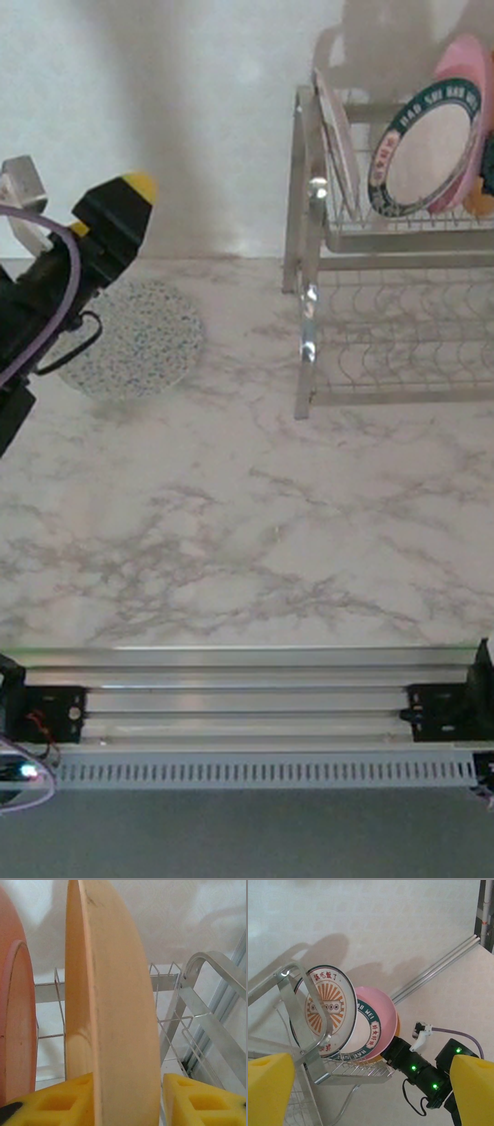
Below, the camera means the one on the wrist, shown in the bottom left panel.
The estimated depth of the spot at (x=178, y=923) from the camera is 30.1 cm.
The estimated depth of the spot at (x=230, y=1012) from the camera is 43.4 cm.
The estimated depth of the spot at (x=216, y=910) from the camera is 30.0 cm.
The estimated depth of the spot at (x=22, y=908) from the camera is 24.4 cm.
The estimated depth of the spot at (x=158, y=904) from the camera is 27.5 cm.
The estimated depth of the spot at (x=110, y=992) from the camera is 5.6 cm.
